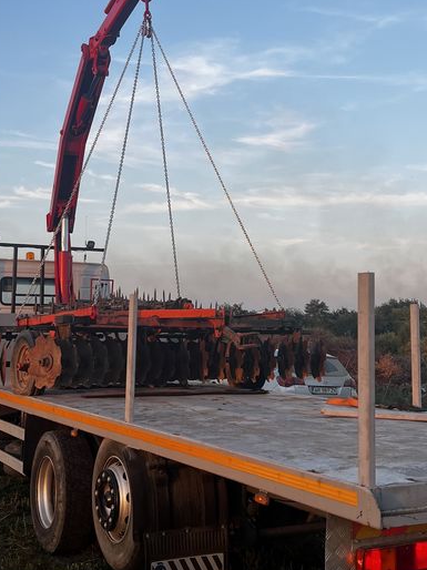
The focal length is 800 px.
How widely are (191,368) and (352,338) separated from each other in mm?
10317

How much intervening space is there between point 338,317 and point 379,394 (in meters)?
11.9

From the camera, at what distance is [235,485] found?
4.91m

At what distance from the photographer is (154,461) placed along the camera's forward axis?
16.0ft

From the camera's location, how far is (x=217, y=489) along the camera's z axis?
4836 millimetres

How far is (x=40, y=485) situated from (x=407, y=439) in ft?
10.6

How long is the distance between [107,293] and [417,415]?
6.92 metres

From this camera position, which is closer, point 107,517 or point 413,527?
point 413,527

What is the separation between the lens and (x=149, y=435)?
4.54 metres

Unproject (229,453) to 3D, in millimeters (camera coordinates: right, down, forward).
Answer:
(70, 768, 3747)

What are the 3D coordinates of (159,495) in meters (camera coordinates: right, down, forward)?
(-0.32, 1.23, 4.81)

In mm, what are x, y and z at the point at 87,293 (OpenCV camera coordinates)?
(-2095, 133, 13313)

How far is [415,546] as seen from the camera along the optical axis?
3458mm

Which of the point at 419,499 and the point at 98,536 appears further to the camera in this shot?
the point at 98,536

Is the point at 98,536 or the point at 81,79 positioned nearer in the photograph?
the point at 98,536

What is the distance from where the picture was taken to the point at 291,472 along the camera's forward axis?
10.8ft

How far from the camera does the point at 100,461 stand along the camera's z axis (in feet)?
17.9

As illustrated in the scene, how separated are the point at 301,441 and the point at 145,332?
3524 millimetres

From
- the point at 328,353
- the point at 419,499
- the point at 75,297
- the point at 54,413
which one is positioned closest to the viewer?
the point at 419,499

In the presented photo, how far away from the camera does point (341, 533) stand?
3.34 metres

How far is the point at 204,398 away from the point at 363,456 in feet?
13.2

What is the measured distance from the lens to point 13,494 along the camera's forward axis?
832cm

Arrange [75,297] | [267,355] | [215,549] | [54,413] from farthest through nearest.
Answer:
[75,297] → [267,355] → [54,413] → [215,549]
